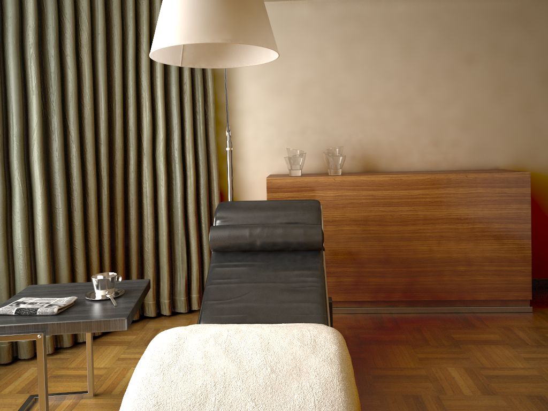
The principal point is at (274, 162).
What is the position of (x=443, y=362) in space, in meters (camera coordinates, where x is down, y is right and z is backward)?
(0.99, 0.84, -2.36)

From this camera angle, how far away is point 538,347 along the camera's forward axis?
8.20ft

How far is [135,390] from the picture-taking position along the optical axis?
1.25 m

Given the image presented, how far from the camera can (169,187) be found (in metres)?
3.14

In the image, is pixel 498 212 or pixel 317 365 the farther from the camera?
pixel 498 212

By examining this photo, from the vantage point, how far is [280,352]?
53.2 inches

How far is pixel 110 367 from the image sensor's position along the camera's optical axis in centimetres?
239

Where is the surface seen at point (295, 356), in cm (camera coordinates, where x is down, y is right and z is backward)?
(55, 6, -134)

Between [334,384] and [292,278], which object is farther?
[292,278]

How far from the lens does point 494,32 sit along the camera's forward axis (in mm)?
3392

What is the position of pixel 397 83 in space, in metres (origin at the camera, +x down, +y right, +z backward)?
(-0.58, 0.90, -3.44)

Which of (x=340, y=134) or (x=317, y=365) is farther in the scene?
(x=340, y=134)

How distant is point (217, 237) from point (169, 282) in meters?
0.95

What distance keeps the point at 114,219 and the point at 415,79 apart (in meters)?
2.28

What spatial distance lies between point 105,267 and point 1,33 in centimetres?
141

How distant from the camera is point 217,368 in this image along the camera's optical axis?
1302 millimetres

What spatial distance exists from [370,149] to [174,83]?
4.82 feet

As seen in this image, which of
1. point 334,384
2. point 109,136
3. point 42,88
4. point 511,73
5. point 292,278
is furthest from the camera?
point 511,73

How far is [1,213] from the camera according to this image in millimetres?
2418

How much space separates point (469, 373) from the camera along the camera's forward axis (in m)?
2.23

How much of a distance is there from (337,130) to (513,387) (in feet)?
6.36

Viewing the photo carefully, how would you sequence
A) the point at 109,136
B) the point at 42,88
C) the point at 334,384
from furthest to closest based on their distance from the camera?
the point at 109,136
the point at 42,88
the point at 334,384

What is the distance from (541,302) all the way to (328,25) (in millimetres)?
2422
